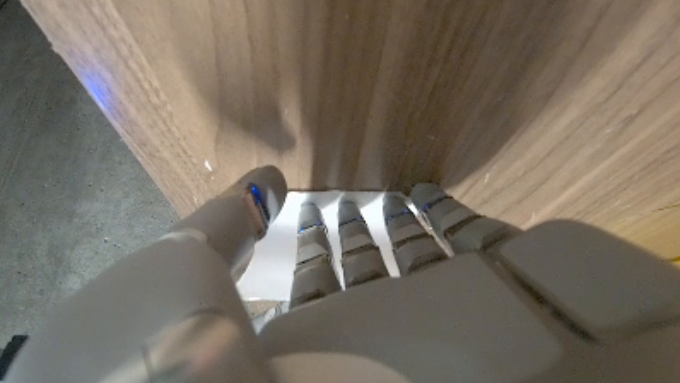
Q1. What depth does the camera see the surface at (113,40) at in cm? Digits only.
A1. 11.1

Q2. Depth of the surface at (416,168) minus depth of the surface at (349,120) in cm? Digits only.
A2. 2.5

Q3. Compute the norm of the vector from the surface at (349,120) to the surface at (525,111). Measure in cm. Digits only.
A3. 6.0

Q4. By what amount is the surface at (74,173) deeper than the surface at (525,111) in cm? Digits only.
A4. 87.6

